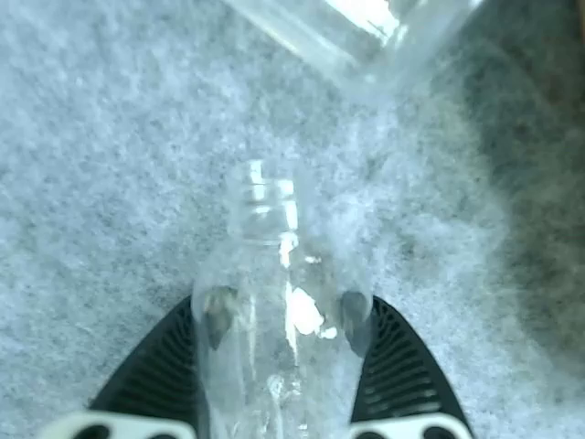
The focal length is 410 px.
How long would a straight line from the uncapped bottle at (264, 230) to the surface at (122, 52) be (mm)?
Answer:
51mm.
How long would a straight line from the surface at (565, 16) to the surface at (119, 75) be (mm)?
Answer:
99mm.
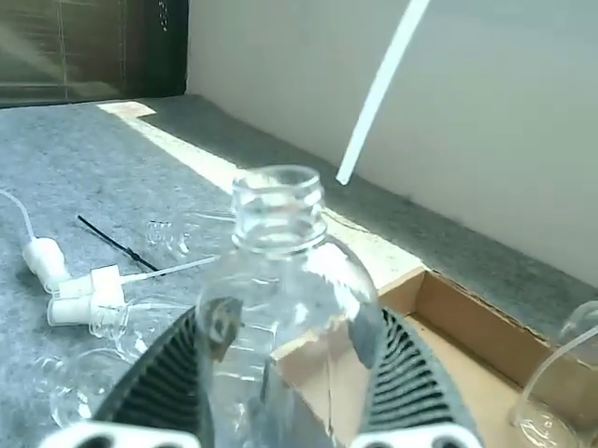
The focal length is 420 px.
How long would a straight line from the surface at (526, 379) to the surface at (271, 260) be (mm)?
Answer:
249mm.
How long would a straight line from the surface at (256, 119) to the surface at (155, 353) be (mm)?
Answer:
586mm.
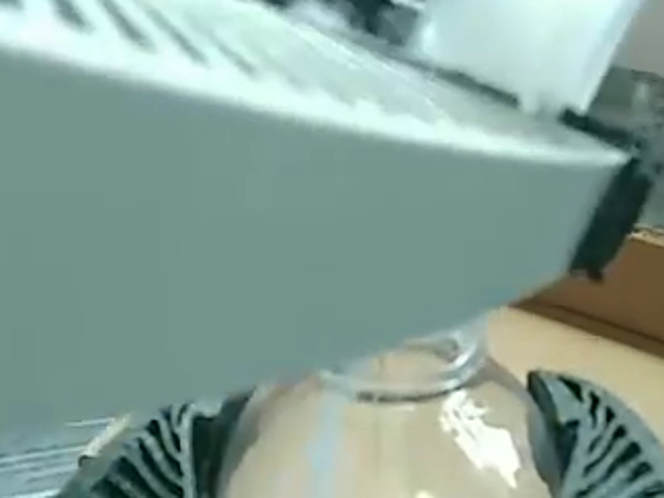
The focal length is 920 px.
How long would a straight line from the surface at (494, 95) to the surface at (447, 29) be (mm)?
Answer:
8mm.
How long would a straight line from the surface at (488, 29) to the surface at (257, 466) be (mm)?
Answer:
54mm.
